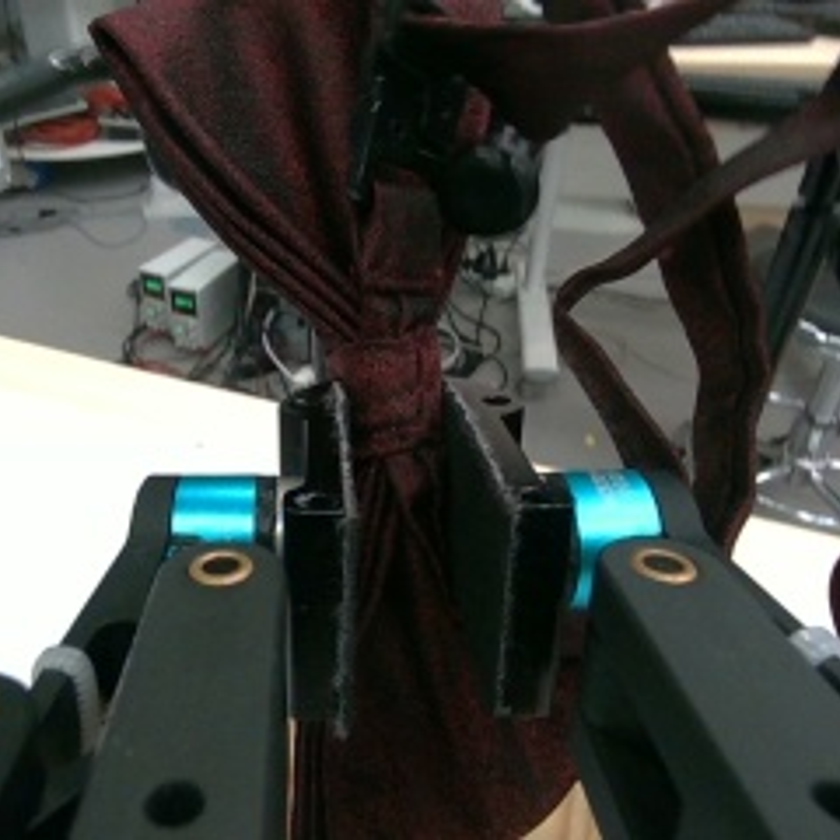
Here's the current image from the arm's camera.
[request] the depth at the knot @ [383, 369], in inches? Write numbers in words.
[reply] Four inches
